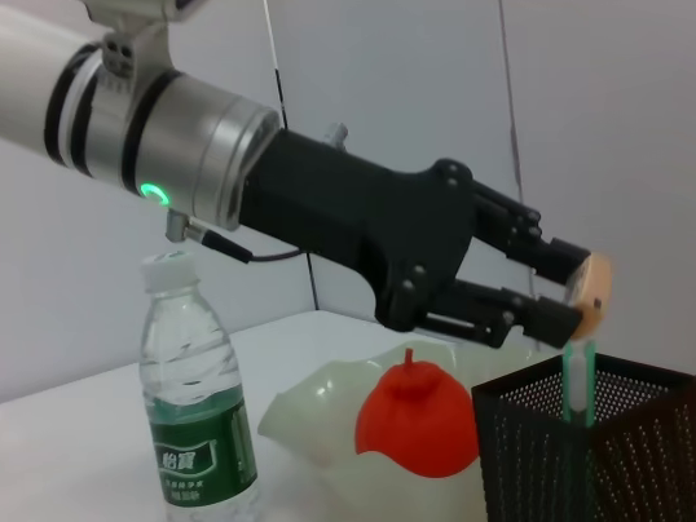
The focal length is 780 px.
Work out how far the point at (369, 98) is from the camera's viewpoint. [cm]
83.0 centimetres
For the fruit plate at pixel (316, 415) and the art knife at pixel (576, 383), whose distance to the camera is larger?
the fruit plate
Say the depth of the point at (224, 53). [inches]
37.3 inches
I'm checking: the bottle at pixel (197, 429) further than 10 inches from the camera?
yes
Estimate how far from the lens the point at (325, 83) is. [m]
0.896 metres
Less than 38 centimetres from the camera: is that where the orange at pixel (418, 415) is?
no
